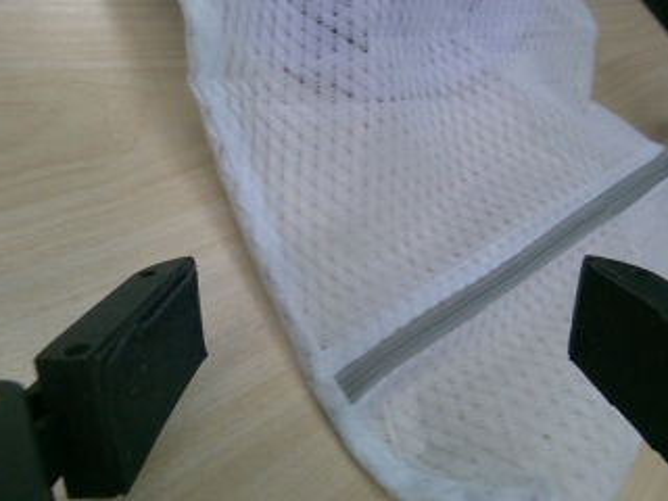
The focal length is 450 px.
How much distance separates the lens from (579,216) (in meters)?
0.239

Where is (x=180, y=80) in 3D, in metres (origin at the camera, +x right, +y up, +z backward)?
(-0.058, 0.064, -0.172)

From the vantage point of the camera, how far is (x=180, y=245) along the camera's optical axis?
14.5cm

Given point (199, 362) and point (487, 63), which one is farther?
point (487, 63)

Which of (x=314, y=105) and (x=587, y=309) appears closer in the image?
(x=587, y=309)

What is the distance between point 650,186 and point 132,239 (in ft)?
1.005

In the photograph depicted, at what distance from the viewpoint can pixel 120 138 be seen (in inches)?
5.96

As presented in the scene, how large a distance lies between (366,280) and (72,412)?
116mm

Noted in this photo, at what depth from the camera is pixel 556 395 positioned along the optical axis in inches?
7.14

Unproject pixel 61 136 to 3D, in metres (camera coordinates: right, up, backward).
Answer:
(-0.086, 0.036, -0.143)

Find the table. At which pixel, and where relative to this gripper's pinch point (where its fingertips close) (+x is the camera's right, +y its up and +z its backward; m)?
[34, 136], offset (-0.104, 0.042, -0.027)

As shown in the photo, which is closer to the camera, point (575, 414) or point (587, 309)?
point (587, 309)

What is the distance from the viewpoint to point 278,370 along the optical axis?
0.142 metres

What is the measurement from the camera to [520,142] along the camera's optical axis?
239mm

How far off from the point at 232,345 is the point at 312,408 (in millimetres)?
32

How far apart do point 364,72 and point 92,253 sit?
0.429 feet

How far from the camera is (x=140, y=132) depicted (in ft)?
0.511

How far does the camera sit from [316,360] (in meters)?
0.147
